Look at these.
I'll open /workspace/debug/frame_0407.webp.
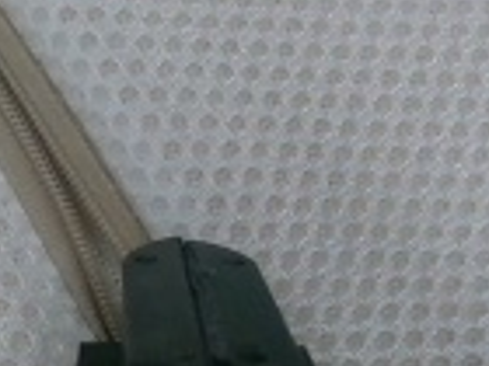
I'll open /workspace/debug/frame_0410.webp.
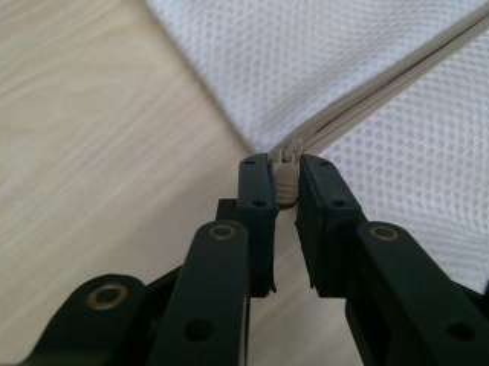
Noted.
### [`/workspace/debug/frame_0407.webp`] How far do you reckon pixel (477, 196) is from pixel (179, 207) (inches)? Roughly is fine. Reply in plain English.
Around 2 inches, point to point.

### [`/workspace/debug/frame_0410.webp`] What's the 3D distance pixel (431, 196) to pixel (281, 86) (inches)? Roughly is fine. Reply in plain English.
Looks like 3 inches.

